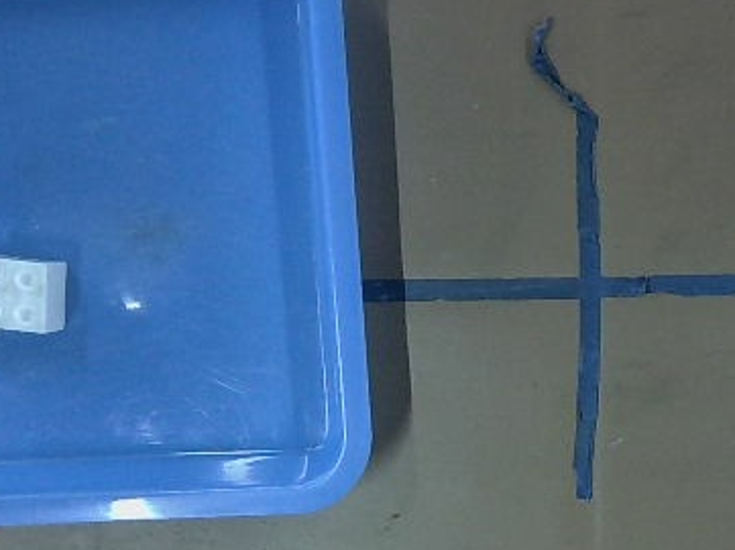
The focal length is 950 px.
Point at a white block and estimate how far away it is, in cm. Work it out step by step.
Position in the image: (21, 292)
Edge pixels: (19, 330), (22, 259)
Size in the image = sqrt((22 - 19)^2 + (330 - 259)^2) = 71 px
Actual size ≈ 3.2 cm
Depth = focal length * actual size / size in the image = 950 * 3.2 / 71 = 42.8 cm
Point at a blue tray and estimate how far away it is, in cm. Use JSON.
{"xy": [94, 88], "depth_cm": 42.9}
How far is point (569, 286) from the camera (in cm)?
43.8
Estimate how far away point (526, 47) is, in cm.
41.9
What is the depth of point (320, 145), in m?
0.40
